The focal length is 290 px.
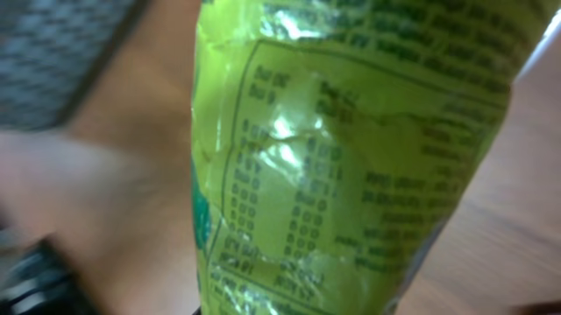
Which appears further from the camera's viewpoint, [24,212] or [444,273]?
[24,212]

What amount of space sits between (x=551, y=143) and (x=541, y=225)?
9.1cm

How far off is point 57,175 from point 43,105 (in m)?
0.133

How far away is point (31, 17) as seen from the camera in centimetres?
38.9

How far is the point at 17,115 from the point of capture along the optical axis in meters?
0.461

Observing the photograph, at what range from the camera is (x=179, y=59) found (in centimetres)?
48.0

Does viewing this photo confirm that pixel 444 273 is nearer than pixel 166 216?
Yes

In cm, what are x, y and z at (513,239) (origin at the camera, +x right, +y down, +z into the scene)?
(25.7, 9.1, 30.8)

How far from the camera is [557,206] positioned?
11.83 inches

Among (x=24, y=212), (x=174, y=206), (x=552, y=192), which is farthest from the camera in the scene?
(x=24, y=212)

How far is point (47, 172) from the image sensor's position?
0.538 meters

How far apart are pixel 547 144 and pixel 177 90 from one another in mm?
500

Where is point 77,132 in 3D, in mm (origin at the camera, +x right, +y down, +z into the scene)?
(-376, -45, 529)

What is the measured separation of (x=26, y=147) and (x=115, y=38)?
0.293m

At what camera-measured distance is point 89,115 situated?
0.525 metres

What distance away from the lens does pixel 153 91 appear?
0.487m

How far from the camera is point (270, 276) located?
0.065m

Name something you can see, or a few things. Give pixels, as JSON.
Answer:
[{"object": "green snack packet", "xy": [351, 166]}]
